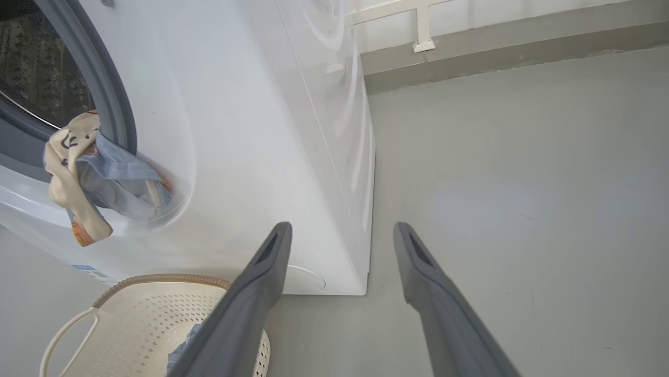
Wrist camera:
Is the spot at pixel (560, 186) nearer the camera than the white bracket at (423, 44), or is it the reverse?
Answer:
The spot at pixel (560, 186)
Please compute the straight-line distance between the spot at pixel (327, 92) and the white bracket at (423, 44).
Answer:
0.747m
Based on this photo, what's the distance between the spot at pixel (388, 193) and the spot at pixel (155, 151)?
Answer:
0.415m
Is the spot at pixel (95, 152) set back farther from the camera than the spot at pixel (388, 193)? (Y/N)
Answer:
N
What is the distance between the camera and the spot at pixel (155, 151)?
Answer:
0.246m
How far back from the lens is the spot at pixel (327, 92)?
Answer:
0.276m
